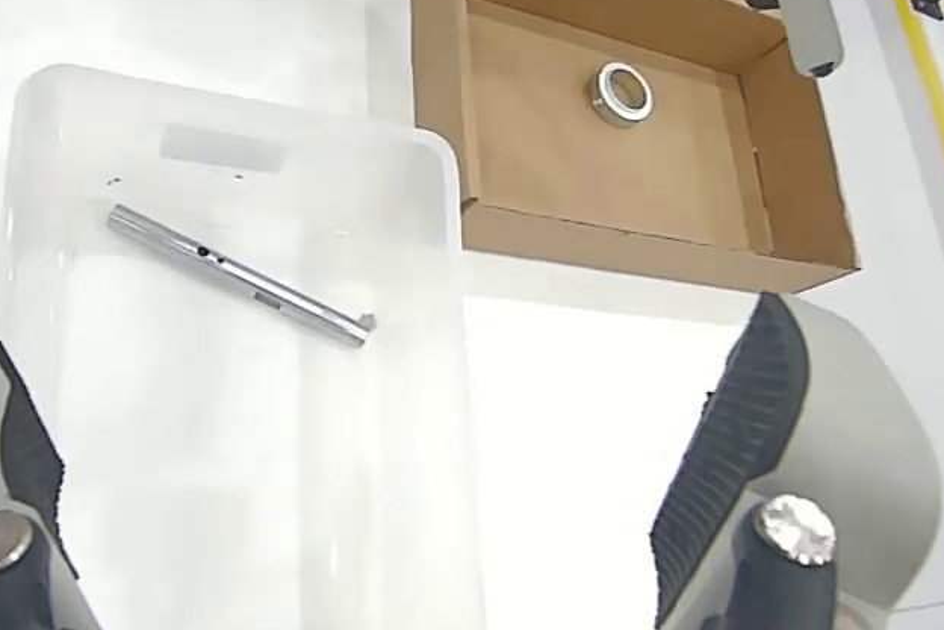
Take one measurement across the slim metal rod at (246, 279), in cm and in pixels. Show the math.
Actual span: about 15.2 cm
Endpoints: (109, 216), (368, 335)
Span in the image = sqrt((368 - 109)^2 + (335 - 216)^2) = 285 px
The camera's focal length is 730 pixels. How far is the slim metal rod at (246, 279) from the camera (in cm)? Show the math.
Distance from the camera = focal length * actual span / span in the image = 730 * 15.2 / 285 = 38.9 cm
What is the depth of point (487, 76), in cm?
53.0
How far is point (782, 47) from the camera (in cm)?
58.6
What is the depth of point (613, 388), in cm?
48.2
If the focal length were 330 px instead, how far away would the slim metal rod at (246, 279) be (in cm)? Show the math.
Distance from the camera = focal length * actual span / span in the image = 330 * 15.2 / 285 = 17.6 cm
